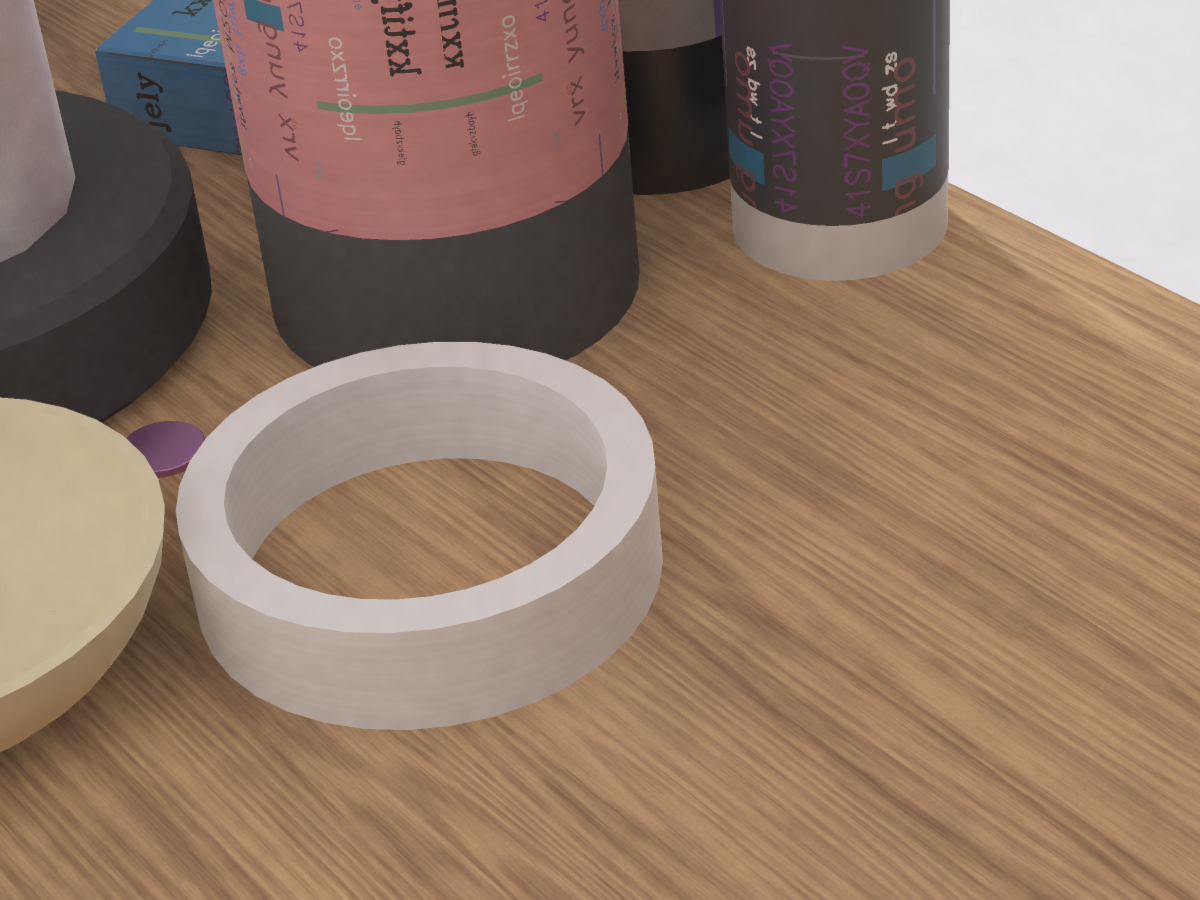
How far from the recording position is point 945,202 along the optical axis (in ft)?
1.894

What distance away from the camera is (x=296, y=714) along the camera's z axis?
0.462 m

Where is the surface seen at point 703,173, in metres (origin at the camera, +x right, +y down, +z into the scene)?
(0.026, -0.069, 0.607)

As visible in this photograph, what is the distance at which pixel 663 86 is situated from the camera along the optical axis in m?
0.590

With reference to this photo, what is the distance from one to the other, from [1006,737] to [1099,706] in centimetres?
1.9

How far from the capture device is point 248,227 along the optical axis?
2.004ft

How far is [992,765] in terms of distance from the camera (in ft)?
1.432

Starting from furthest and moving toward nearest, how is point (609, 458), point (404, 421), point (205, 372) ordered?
point (205, 372), point (404, 421), point (609, 458)

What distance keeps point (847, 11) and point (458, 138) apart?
0.091 m

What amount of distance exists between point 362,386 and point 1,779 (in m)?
0.112

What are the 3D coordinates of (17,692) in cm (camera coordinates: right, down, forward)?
(-10.2, 4.2, 42.6)

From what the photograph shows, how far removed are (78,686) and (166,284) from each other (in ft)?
0.440

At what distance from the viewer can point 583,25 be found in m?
0.514

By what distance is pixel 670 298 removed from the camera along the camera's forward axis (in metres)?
0.569

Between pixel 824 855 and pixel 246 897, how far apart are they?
0.332 feet

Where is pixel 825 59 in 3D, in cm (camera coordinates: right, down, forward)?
(5.0, -8.6, 53.6)

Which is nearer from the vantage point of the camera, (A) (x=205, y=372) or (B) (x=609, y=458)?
(B) (x=609, y=458)

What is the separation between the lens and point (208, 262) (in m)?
0.587

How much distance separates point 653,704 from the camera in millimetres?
457

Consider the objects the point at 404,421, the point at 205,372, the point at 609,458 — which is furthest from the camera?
the point at 205,372

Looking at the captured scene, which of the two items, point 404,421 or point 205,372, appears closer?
point 404,421

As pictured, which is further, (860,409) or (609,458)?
(860,409)

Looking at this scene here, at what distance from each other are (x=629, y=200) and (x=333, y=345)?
76 millimetres
